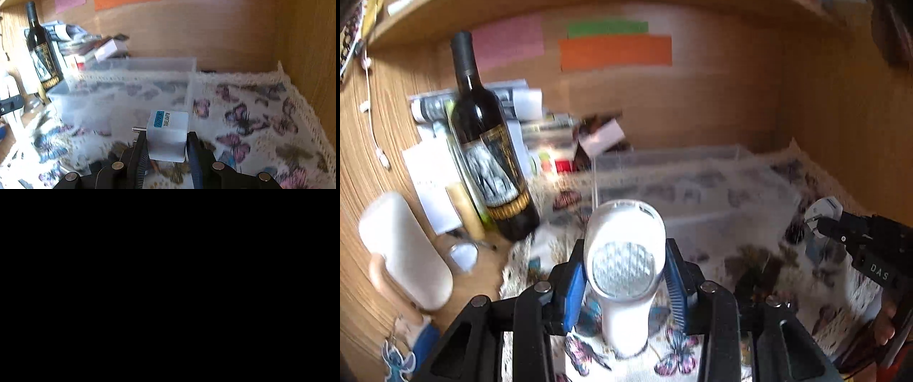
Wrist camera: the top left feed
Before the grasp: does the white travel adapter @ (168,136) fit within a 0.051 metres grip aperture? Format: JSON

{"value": true}

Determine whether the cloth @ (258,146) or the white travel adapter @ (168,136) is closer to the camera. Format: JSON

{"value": "white travel adapter"}

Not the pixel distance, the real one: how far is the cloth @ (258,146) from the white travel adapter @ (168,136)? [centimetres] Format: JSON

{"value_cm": 16.6}

